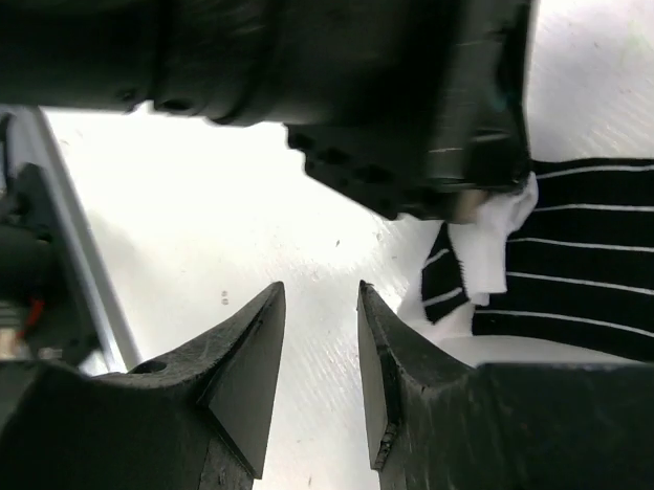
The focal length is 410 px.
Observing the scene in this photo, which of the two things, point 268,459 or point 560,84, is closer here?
point 560,84

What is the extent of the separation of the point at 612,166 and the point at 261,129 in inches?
7.63

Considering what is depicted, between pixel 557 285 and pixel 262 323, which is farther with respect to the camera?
pixel 557 285

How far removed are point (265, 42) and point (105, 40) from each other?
26 millimetres

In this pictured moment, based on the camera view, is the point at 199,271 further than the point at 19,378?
Yes

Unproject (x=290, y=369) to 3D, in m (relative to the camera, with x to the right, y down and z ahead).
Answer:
(-0.020, 0.069, 0.229)

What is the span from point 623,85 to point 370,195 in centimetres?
13.8

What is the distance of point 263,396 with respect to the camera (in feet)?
0.374

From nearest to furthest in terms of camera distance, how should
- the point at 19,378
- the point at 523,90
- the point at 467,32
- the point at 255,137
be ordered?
the point at 19,378, the point at 467,32, the point at 523,90, the point at 255,137

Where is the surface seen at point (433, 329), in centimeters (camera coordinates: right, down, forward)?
(5.0, 3.9, 19.2)

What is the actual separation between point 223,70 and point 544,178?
6.17 inches

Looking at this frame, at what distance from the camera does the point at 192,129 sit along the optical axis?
29.7 cm

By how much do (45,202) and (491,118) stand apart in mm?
366

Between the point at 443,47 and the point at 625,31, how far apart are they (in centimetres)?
14.7

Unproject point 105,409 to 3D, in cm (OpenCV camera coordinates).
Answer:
(-2.4, 1.8, 4.4)

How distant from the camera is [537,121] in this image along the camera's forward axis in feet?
0.619

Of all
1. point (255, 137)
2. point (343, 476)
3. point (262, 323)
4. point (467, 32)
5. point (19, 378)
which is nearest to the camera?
point (19, 378)

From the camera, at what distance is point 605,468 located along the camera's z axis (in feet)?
0.094

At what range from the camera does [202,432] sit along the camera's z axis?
2.56 inches

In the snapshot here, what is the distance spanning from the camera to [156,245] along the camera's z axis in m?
0.295

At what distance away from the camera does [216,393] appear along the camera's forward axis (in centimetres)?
7.1

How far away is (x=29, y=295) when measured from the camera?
0.325 m

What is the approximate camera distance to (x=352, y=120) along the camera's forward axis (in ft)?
0.344
